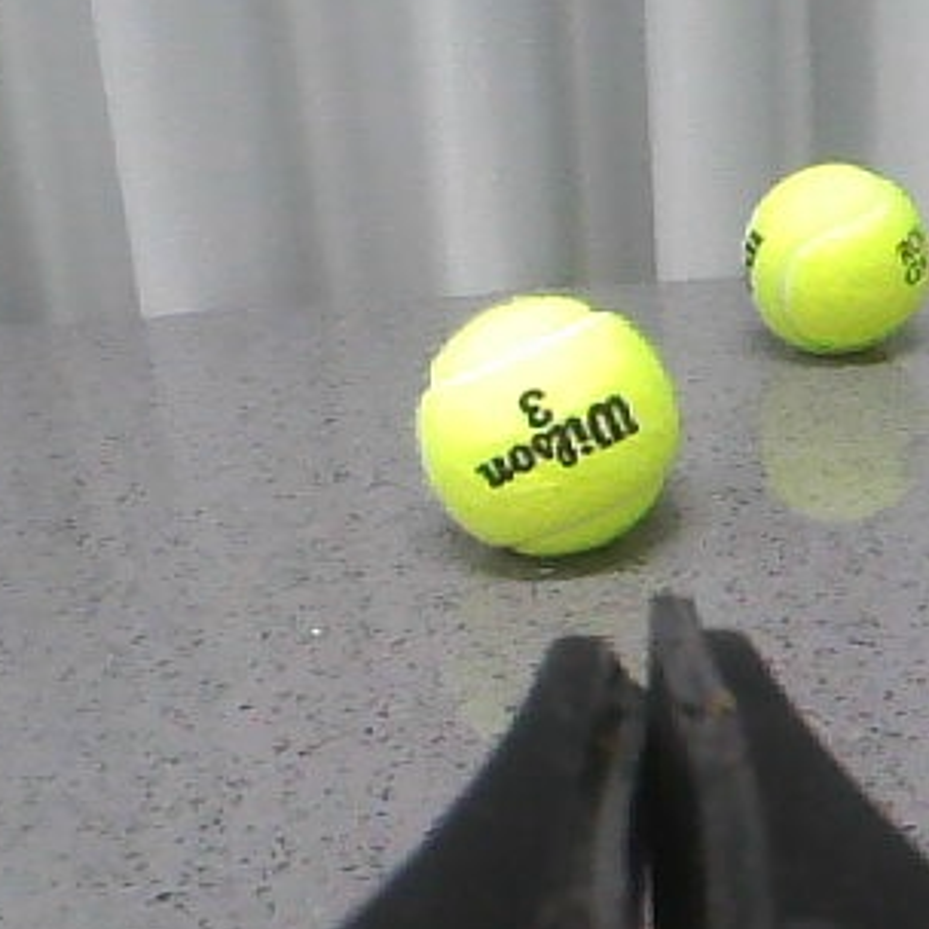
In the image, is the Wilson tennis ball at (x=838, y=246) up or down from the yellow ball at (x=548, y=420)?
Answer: Up.
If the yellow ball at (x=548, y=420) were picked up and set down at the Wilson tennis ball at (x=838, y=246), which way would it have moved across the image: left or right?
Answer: Right.
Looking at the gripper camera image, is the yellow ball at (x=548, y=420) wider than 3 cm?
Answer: Yes.
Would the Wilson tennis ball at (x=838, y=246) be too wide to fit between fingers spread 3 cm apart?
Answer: Yes.
